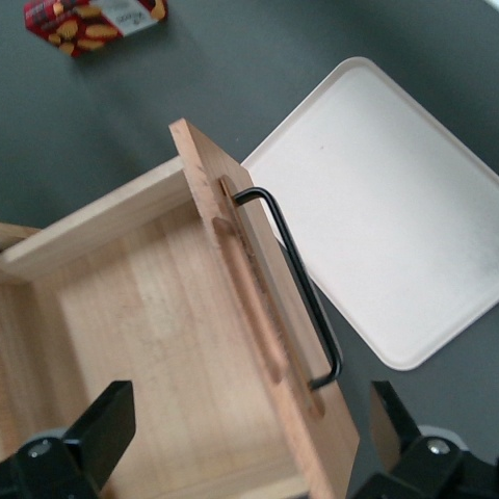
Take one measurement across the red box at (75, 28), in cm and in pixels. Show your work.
True size ≈ 18.1 cm
Edge pixels: (27, 28), (143, 28)
Apparent size = 143 − 27 = 116 px
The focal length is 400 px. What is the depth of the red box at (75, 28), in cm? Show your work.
Distance = focal length × true size ÷ apparent size = 400 × 18.1 ÷ 116 = 62.4 cm
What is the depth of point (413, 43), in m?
0.55
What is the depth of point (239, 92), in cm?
62.7
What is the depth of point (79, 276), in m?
0.42
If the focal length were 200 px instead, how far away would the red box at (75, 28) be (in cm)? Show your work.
Distance = focal length × true size ÷ apparent size = 200 × 18.1 ÷ 116 = 31.2 cm
